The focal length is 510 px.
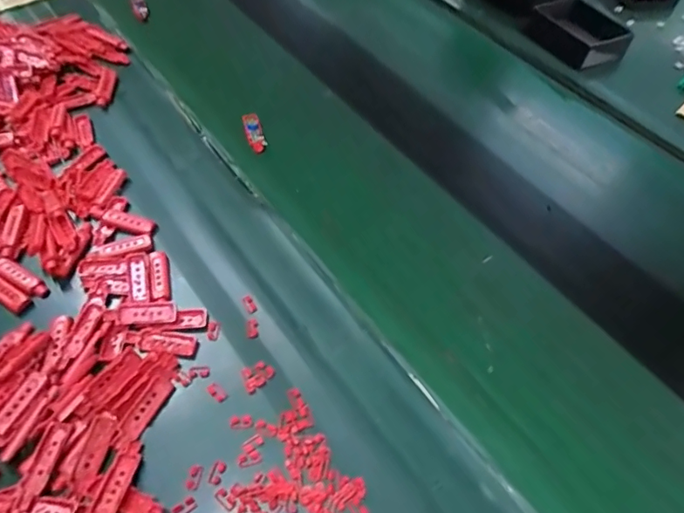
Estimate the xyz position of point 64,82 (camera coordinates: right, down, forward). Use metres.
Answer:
(-0.311, -0.196, 0.570)

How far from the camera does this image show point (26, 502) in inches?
12.56

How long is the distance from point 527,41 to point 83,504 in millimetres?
706

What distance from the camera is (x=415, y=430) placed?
1.187 feet

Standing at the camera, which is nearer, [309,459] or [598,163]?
[309,459]

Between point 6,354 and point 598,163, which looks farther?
point 598,163

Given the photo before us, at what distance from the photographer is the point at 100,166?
0.493 metres

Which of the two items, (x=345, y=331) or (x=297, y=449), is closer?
(x=297, y=449)

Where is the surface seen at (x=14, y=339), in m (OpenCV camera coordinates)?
(-0.250, 0.064, 0.386)

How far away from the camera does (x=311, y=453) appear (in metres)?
0.345

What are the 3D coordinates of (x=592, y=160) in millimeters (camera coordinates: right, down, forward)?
(415, -160, 839)

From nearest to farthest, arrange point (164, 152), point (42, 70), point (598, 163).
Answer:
point (164, 152) < point (42, 70) < point (598, 163)

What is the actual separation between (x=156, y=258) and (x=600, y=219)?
0.778 m

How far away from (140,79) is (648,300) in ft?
3.218

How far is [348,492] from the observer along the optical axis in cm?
33.0

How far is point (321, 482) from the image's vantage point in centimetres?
33.5

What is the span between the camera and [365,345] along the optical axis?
0.396 m

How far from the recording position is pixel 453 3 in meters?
0.754

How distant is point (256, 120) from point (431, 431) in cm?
35.7

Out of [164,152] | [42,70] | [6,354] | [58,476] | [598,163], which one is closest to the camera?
[58,476]

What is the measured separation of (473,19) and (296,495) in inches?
27.25

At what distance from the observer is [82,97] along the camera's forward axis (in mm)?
559

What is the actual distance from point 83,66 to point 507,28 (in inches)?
21.66
